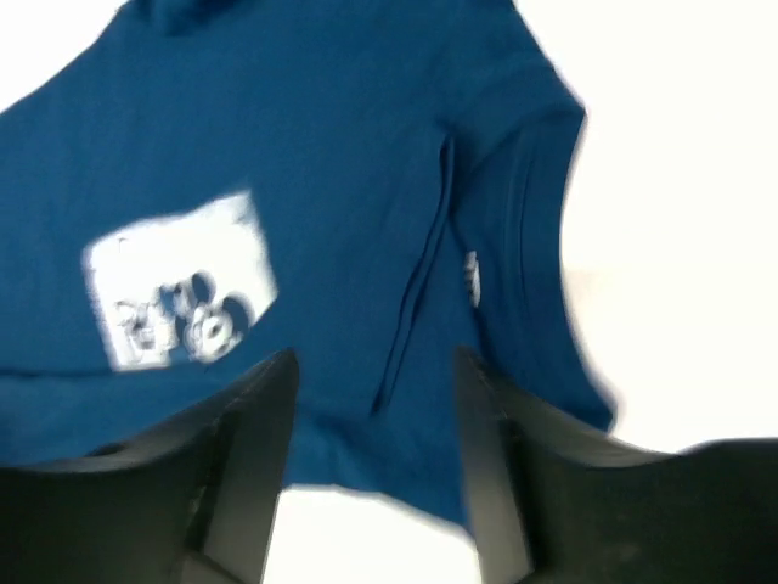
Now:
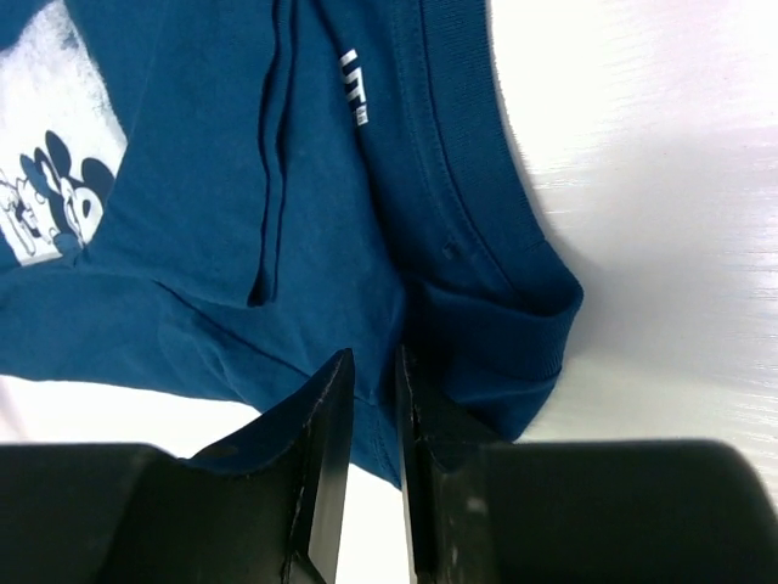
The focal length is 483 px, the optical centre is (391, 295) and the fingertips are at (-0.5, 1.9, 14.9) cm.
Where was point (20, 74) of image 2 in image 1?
[183, 233]
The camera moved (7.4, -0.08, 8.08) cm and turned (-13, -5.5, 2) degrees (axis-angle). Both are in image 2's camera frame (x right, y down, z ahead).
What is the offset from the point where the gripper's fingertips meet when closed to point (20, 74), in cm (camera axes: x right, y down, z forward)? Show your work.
Same point in image 1: (183, 233)
Lens distortion: small
Corrected for the turn = (183, 233) rotated by (13, 5.5, -2) degrees = (223, 128)
Disparity in x = 223 − 20 = 203 px
Pixels from centre = 223 − 391 = -168 px
Depth = (focal length × move right − pixels from centre × move ahead) / disparity = (483 × 7.4 − (-168) × 8.08) / 203 = (3574.2 − (-1357.44)) / 203 = 4931.64 / 203 = 24.3 cm
Right of the camera ≈ -19.0 cm
Down from the camera ≈ -11.3 cm
Offset = (right, down, depth) − fingertips = (-19.0, -11.3, 24.3) − (-0.5, 1.9, 14.9) = (-18.5, -13.2, 9.4) cm
Between the fingers? no
